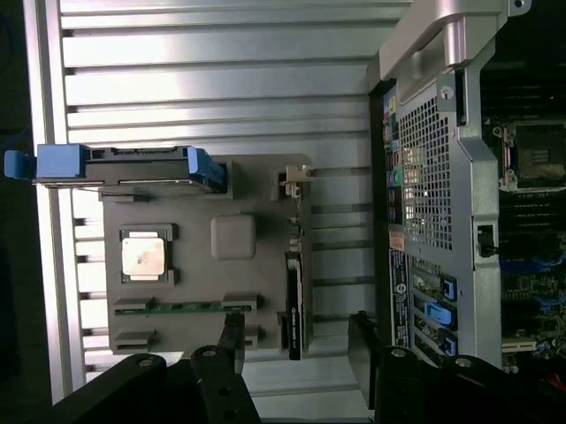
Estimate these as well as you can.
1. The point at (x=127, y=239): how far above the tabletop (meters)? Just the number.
0.023
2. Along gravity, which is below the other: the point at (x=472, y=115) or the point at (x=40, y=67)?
point at (x=40, y=67)
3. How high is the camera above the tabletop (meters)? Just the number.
0.375
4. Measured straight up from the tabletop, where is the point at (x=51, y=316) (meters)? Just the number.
0.000
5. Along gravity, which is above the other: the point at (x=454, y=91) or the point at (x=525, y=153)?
point at (x=454, y=91)
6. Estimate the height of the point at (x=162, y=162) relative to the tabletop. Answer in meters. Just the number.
0.156
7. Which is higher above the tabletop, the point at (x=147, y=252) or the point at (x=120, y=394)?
point at (x=120, y=394)
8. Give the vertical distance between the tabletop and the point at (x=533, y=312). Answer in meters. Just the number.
0.020
